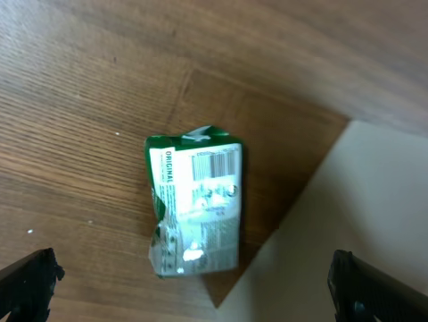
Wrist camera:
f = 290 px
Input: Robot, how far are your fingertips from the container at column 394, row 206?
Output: Roughly 0.119 m.
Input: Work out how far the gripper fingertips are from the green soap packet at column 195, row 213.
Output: Close to 0.075 m.
